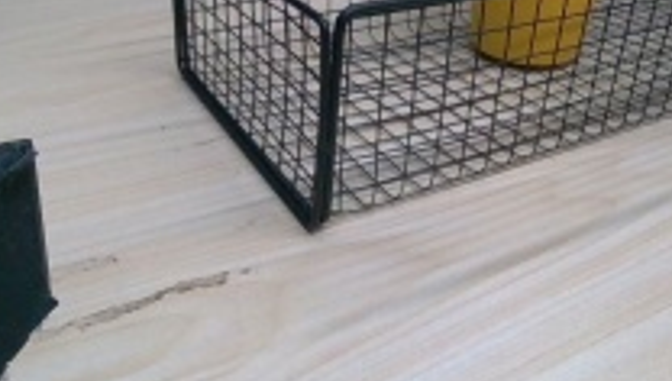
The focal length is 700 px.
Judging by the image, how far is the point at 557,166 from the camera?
283 mm

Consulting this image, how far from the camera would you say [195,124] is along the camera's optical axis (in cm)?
30.0

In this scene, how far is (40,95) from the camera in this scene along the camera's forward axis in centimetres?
31.4

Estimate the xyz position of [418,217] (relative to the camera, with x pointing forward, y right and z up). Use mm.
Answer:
(250, 29, -9)

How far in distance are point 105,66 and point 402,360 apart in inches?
8.96

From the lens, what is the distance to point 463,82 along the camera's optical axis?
34.6 centimetres

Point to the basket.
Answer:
[318, 53]

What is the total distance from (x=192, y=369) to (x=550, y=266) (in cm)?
11.7

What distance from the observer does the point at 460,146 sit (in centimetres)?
29.1

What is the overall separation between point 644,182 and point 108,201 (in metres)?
0.203

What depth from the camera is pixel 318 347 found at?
197 mm

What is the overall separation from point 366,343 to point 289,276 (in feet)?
0.117

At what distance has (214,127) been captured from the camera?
0.974 feet

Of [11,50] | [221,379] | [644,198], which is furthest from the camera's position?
[11,50]

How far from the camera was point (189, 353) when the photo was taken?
0.632ft

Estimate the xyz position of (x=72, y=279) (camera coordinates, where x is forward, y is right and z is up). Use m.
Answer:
(0.215, -0.080, -0.027)

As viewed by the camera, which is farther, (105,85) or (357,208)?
(105,85)

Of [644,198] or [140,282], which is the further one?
[644,198]
